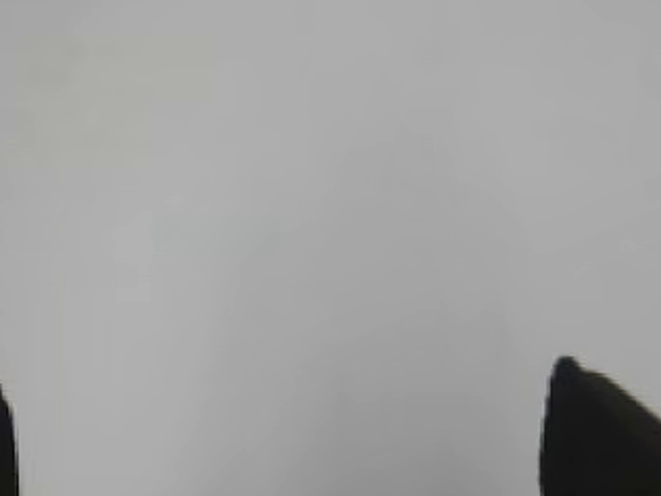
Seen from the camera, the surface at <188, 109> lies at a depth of forty-three centimetres.
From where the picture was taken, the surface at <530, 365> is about thirty-seven centimetres away.
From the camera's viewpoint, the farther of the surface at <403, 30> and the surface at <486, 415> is the surface at <403, 30>.
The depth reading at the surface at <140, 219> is forty centimetres.
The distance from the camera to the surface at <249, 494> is thirty-three centimetres.
